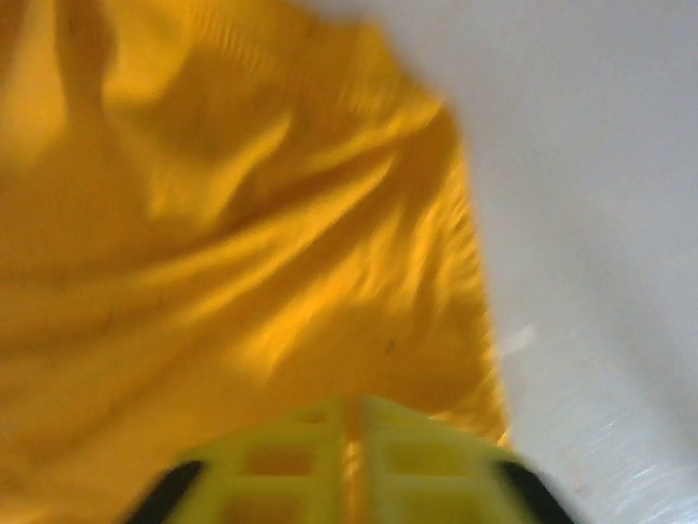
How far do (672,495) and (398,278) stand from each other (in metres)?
0.151

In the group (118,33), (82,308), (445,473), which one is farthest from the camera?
(82,308)

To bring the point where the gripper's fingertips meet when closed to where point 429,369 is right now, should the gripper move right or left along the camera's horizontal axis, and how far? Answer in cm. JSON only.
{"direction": "right", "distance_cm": 3.1}

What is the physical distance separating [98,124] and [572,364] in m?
0.199

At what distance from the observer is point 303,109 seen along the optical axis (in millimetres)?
147

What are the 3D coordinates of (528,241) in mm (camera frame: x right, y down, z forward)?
(68, -8, 159)

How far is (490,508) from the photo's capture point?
0.054 m

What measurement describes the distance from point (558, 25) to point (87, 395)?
0.226 metres

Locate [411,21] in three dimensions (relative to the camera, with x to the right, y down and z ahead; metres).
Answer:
(0.022, -0.082, 0.145)

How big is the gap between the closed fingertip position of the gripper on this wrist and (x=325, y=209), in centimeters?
8.1

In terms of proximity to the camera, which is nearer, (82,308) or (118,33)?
(118,33)

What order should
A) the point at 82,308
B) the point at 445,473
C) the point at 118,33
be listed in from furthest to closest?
the point at 82,308 → the point at 118,33 → the point at 445,473

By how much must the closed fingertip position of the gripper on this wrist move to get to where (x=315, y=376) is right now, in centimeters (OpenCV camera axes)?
(-1.4, 1.2, 7.8)

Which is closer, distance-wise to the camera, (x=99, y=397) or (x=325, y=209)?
(x=325, y=209)

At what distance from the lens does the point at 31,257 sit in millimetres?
164

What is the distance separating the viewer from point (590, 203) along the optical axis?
155 mm

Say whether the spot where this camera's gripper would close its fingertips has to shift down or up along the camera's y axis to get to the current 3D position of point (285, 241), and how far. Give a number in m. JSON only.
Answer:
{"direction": "up", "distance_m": 0.041}

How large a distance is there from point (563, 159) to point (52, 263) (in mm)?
195

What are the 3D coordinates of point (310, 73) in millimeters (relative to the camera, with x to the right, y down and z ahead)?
(-13, -64, 146)

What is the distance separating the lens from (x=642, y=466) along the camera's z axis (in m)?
0.178

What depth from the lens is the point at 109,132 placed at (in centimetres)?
15.1

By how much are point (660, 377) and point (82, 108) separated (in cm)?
24.1

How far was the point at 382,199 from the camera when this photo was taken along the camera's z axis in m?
0.156

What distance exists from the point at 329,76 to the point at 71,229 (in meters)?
0.111

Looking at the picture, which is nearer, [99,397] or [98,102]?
[98,102]

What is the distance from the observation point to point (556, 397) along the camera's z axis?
0.565 ft

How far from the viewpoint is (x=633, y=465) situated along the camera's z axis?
0.178 metres
